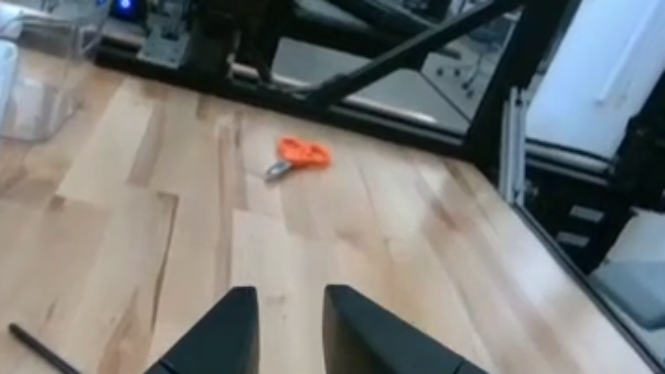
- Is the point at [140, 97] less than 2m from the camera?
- Yes
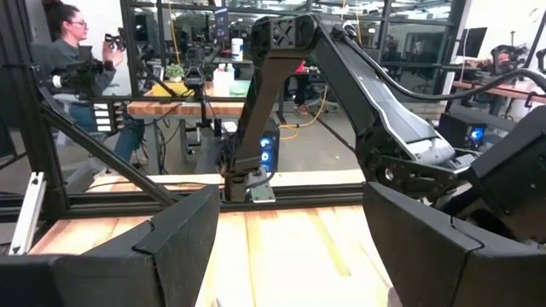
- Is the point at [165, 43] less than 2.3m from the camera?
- No
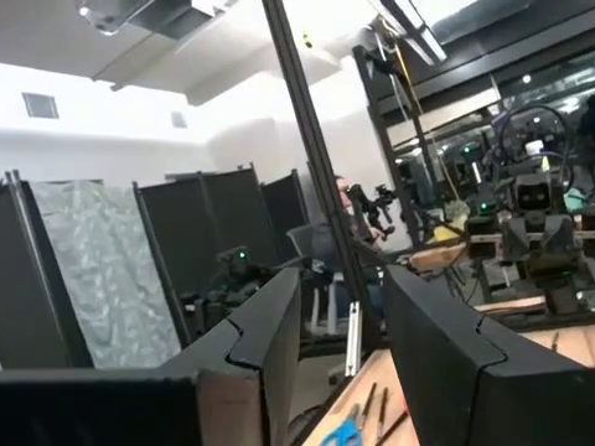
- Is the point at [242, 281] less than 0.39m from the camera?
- No
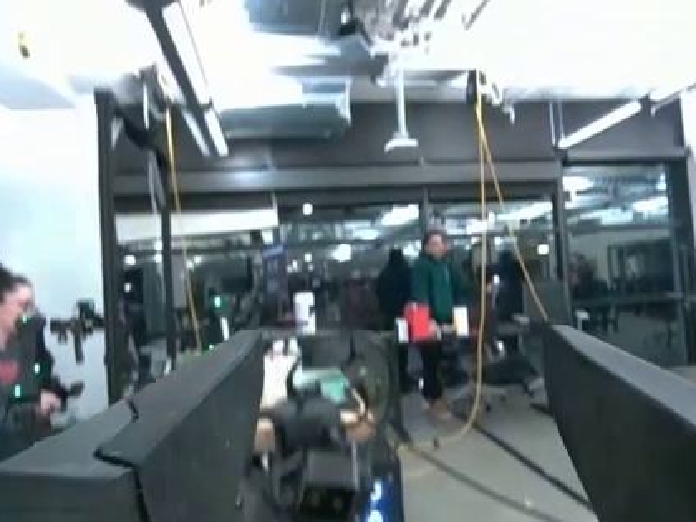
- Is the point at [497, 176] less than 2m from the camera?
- No
